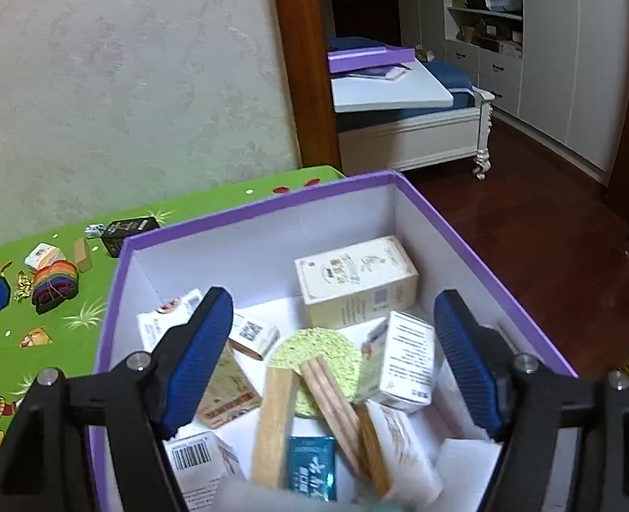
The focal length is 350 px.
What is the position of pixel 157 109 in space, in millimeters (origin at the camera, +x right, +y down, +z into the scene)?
(-241, -212, 450)

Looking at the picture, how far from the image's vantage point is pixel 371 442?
19.0 cm

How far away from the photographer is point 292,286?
0.336 m

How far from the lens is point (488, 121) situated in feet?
4.533

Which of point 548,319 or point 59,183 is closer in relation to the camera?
point 59,183

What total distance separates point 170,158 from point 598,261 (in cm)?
149.7

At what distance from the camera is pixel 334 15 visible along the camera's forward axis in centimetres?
310.0

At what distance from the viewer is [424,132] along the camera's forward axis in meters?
1.366

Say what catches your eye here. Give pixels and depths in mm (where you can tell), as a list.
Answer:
- green round sponge (324,350)
- box (269,206): 277 mm
- cream carton (357,277): 284 mm
- teal packet (312,467): 199 mm
- bench (60,338): 333 mm

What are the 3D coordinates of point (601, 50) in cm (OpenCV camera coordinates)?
(139.9, -93.7, 100.8)

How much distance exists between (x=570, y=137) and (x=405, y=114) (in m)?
1.098

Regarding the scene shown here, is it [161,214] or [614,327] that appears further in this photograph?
[614,327]

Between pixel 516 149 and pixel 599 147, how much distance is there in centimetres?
54.9

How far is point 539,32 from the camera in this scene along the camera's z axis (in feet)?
4.487

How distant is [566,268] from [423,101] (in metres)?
0.910

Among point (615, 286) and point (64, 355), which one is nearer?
point (64, 355)

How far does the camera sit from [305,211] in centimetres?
28.8

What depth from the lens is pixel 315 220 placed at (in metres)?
0.295
